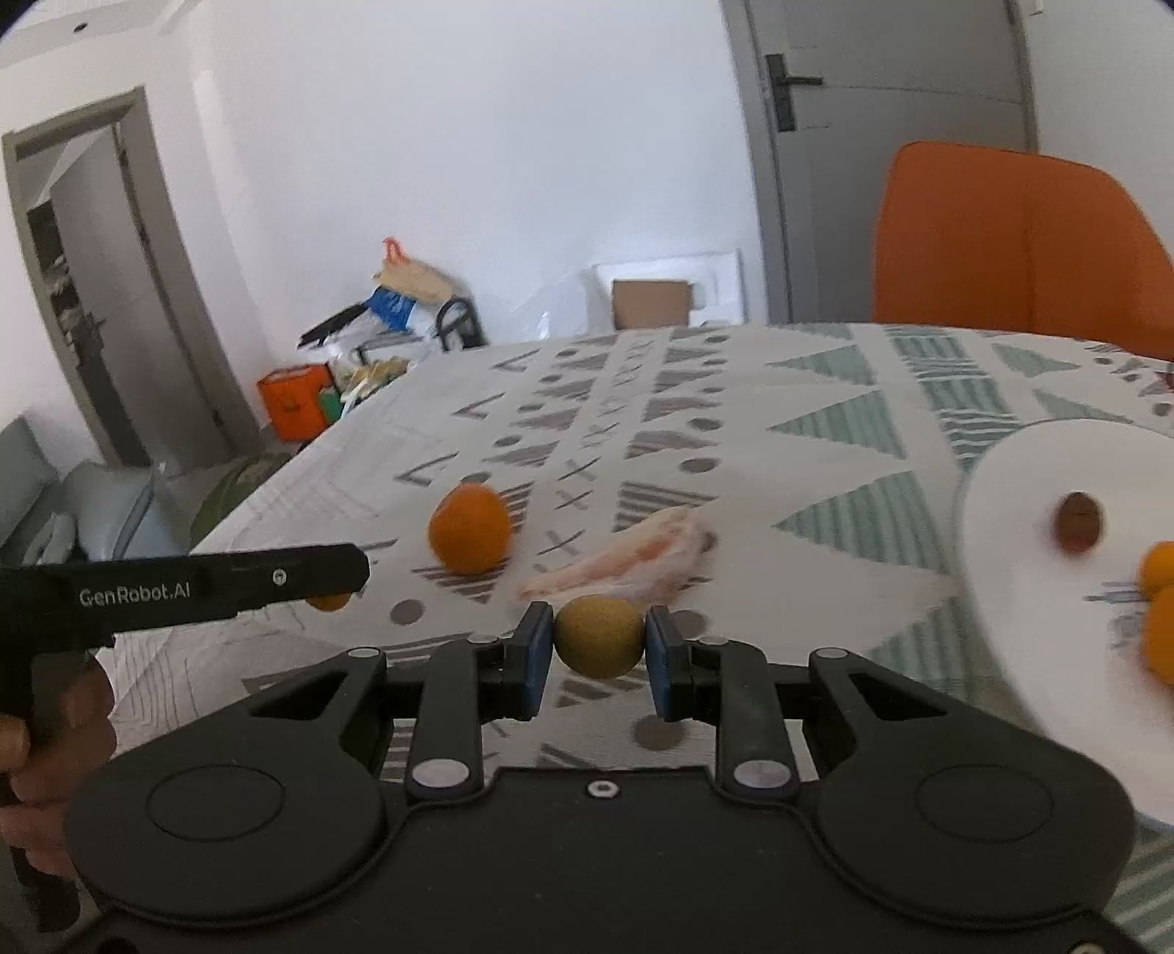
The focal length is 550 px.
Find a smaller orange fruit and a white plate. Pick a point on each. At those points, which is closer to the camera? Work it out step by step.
Smaller orange fruit: pixel (470, 531), depth ≈ 24.1 cm
White plate: pixel (1057, 621), depth ≈ 15.0 cm
Depths: 15.0 < 24.1
Closer to the camera: white plate
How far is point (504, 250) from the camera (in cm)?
171.5
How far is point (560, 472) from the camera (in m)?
0.298
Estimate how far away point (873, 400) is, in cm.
30.4
